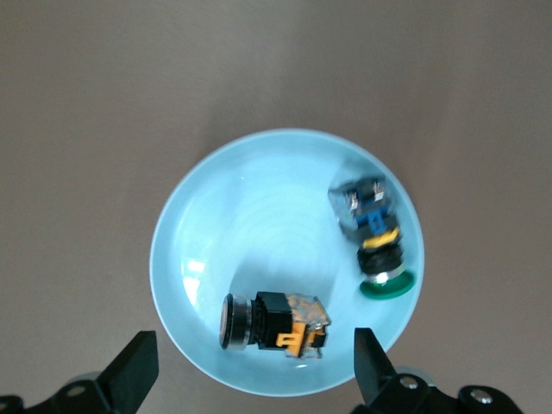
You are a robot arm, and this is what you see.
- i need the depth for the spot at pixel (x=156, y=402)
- roughly 24.9 centimeters
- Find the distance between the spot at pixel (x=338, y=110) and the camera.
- roughly 23.2 centimeters
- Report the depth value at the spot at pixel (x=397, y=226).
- roughly 20.9 centimeters
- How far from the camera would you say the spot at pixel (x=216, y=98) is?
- roughly 22.4 centimeters
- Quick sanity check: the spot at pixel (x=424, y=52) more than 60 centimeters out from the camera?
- no
